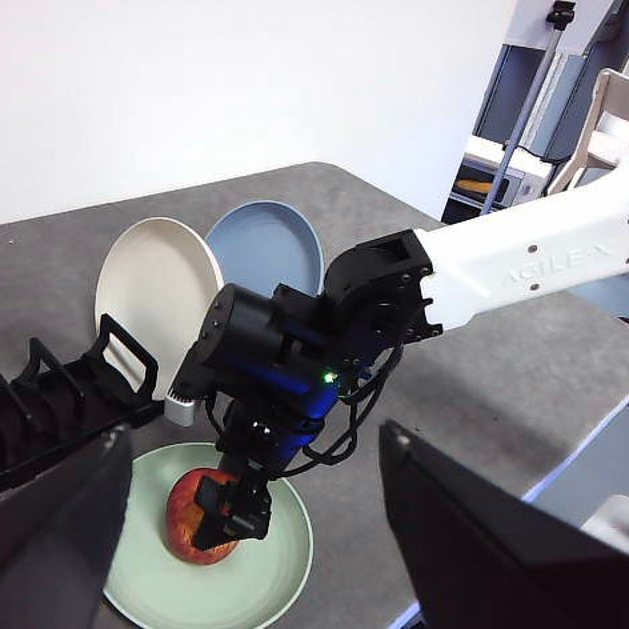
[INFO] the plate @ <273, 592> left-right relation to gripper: right
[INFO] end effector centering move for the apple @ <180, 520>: left: 2.5 inches / down: 10.5 inches
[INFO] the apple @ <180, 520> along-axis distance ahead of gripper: 12.1 inches
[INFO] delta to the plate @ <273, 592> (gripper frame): right: 0.6 inches / down: 13.0 inches / forward: 11.5 inches
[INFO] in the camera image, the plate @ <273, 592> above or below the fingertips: below
